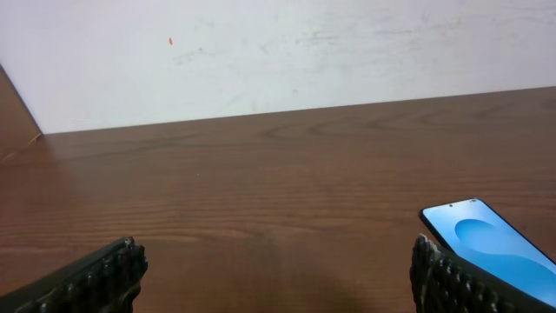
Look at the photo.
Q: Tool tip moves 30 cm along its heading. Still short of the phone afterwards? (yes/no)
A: no
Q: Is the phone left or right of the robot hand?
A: right
